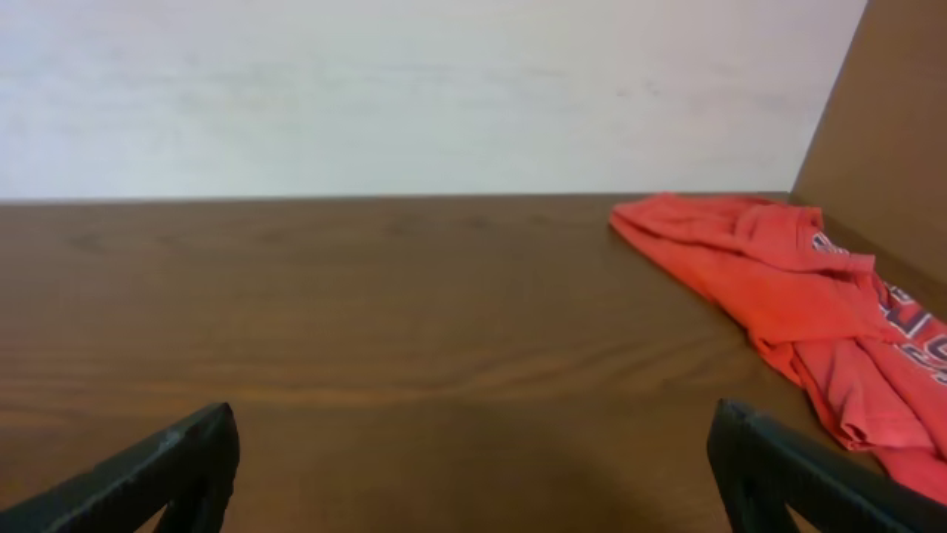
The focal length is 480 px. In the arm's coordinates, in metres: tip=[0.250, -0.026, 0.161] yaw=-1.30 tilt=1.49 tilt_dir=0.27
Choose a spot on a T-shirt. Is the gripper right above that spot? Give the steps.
T-shirt: at (779, 289)
Where the gripper would land: below the picture
Error right in the picture: about 0.281 m
Error up in the picture: about 0.304 m
Picture right, in the arm's axes = (cos(yaw), sin(yaw)) = (cos(-1.30), sin(-1.30)) = (0.267, -0.964)
Picture up, in the arm's axes = (-sin(yaw), cos(yaw)) = (0.964, 0.267)
Move = error right * picture right + error up * picture up = 0.281 * (0.267, -0.964) + 0.304 * (0.964, 0.267) = (0.368, -0.190) m
New position = tip + move = (0.250, -0.026) + (0.368, -0.190) = (0.618, -0.216) m
Length of the move = sqrt(0.368^2 + (-0.190)^2) = 0.414 m
Lined up (within 0.02 m)? 0.414 >= 0.02, so no
